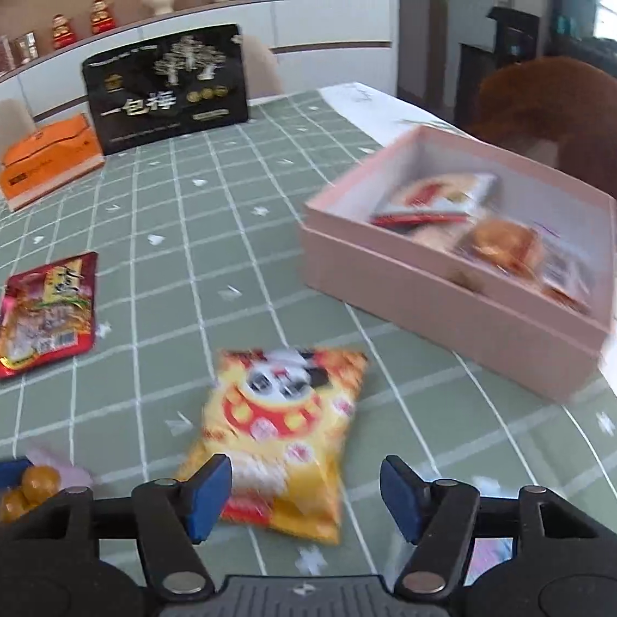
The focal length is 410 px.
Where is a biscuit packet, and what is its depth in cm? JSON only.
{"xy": [279, 411], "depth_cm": 19.4}
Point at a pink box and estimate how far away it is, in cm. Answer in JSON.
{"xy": [482, 313], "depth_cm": 21.2}
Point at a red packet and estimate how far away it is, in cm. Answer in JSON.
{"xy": [46, 308], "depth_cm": 28.0}
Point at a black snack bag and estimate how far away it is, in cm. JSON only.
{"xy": [173, 84], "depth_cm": 45.6}
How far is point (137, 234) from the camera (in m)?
0.351
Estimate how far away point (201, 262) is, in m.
0.314
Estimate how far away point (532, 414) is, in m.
0.216
